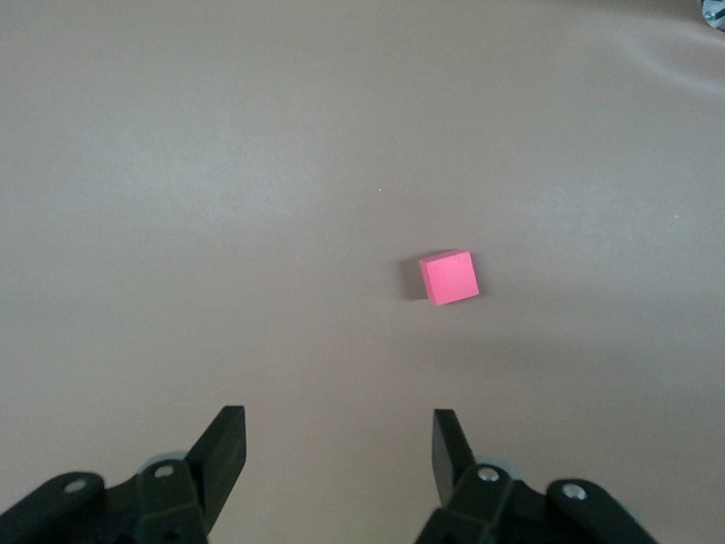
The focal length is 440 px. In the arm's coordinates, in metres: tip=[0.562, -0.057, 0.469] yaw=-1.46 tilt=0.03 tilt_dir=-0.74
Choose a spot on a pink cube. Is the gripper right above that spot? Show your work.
Pink cube: at (449, 277)
Going straight down, the gripper lands at: (353, 296)
Offset right in the image ~ 0.127 m
Offset up in the image ~ 0.030 m
Image right, in the arm's axes = (cos(yaw), sin(yaw)) = (cos(-1.46), sin(-1.46)) = (0.111, -0.994)
Image up, in the arm's axes = (-sin(yaw), cos(yaw)) = (0.994, 0.111)
Move = offset right * image right + offset up * image up = 0.127 * (0.111, -0.994) + 0.030 * (0.994, 0.111) = (0.044, -0.123) m
Target = tip + move = (0.562, -0.057) + (0.044, -0.123) = (0.606, -0.180) m
Length of the move = sqrt(0.044**2 + (-0.123)**2) = 0.131 m
Lined up (within 0.02 m)? 0.131 >= 0.02, so no
